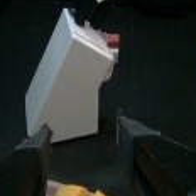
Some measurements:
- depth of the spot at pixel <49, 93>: 41cm
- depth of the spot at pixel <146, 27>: 72cm
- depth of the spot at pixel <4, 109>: 50cm
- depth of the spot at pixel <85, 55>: 38cm
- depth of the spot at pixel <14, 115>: 49cm
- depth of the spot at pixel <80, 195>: 34cm
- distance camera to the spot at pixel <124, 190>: 40cm
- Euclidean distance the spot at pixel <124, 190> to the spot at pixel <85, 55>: 16cm
